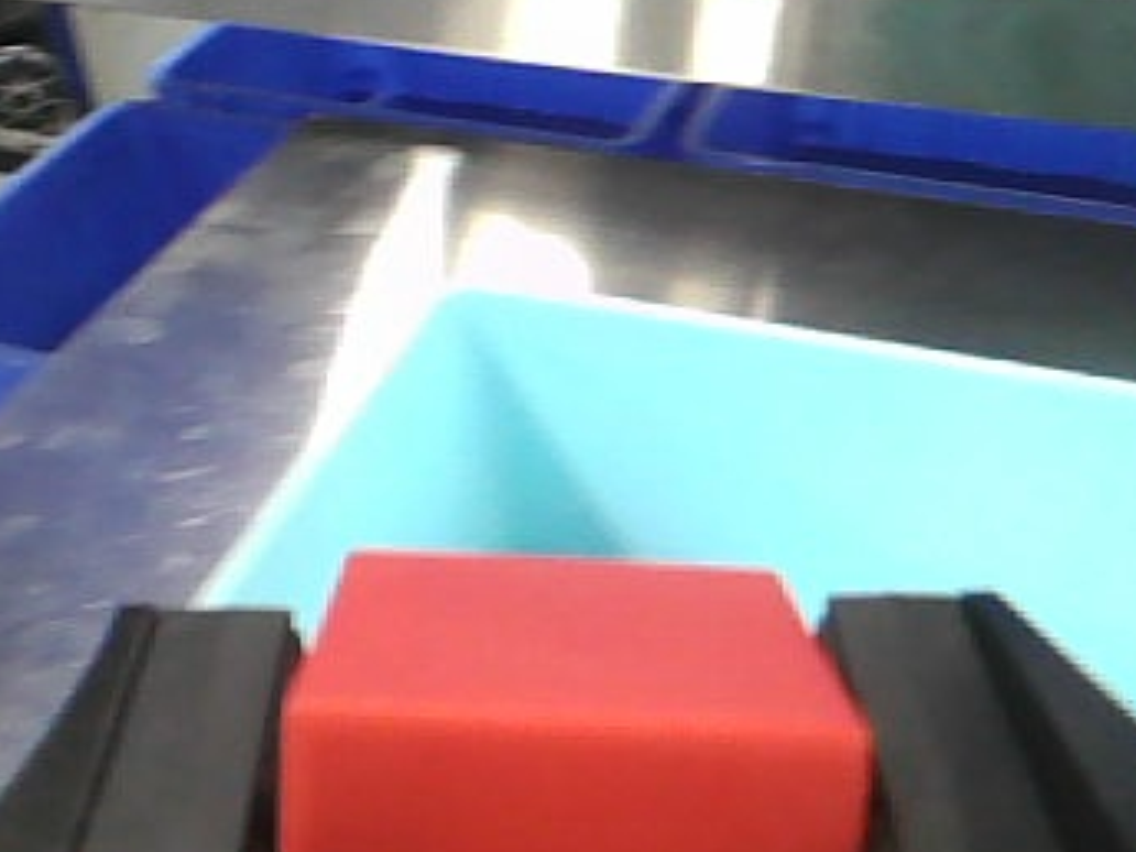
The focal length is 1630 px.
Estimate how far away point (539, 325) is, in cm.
41.7
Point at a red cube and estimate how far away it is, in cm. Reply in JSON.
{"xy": [576, 781], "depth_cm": 9.3}
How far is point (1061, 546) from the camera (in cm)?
39.4
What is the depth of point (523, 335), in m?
0.42
